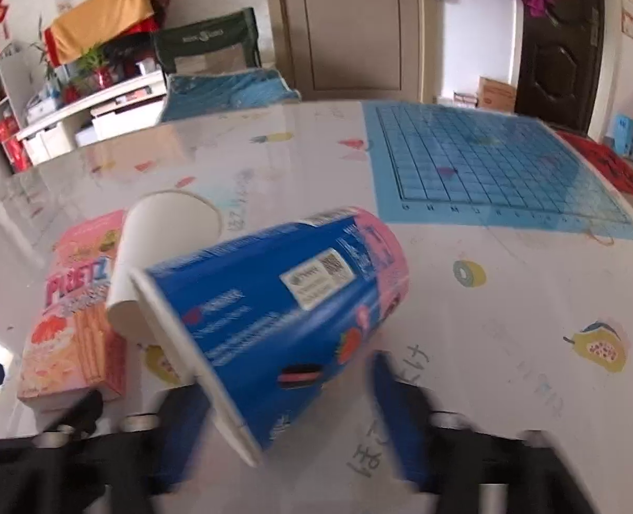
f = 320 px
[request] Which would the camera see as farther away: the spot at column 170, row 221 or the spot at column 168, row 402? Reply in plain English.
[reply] Of the pair the spot at column 170, row 221 and the spot at column 168, row 402, the one farther out is the spot at column 170, row 221.
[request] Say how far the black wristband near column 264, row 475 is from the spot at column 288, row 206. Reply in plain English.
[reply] I'd need a view that shows the black wristband, and this one doesn't.
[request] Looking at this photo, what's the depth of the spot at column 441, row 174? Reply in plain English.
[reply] Seen from the camera, the spot at column 441, row 174 lies at a depth of 31.3 cm.
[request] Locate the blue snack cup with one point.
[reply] column 290, row 306
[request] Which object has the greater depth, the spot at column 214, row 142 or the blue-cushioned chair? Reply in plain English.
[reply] Checking the spot at column 214, row 142 against the blue-cushioned chair, the farther from the camera turns out to be the blue-cushioned chair.
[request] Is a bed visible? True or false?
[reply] false
